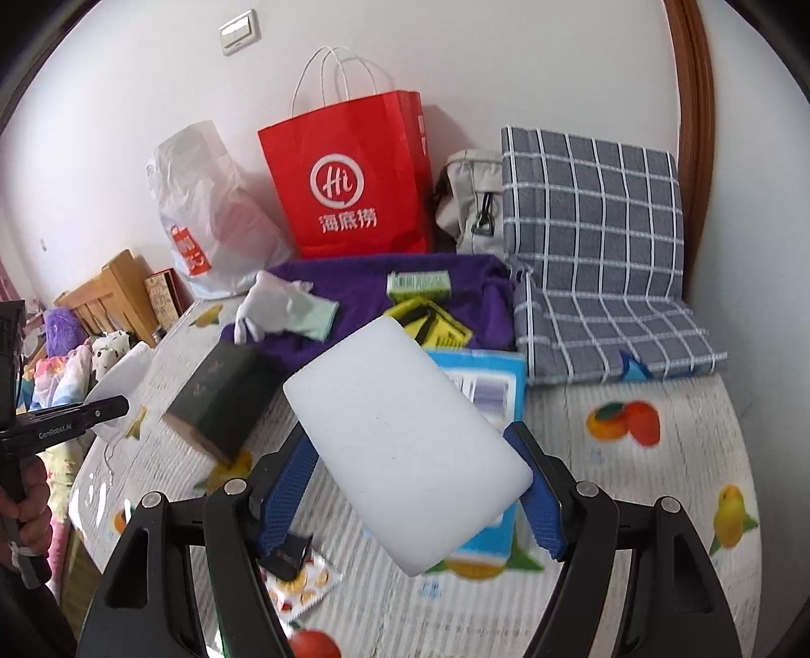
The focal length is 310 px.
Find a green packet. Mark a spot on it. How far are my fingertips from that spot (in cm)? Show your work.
Where the fingertips would meet: at (414, 430), depth ≈ 12.9 cm
Green packet: at (403, 286), depth ≈ 35.6 cm
Forward = object depth - fingertip depth = 35.6 - 12.9 = 22.7 cm
Right of the fingertips ≈ -1.0 cm
Down from the fingertips ≈ -10.3 cm
Distance = sqrt(forward^2 + right^2 + down^2) = sqrt(22.7^2 + (-1.0)^2 + (-10.3)^2) = 24.9 cm
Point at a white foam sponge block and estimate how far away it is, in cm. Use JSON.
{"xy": [426, 471], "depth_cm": 8.3}
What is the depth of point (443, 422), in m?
0.091
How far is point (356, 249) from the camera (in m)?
0.478
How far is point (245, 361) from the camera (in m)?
0.288
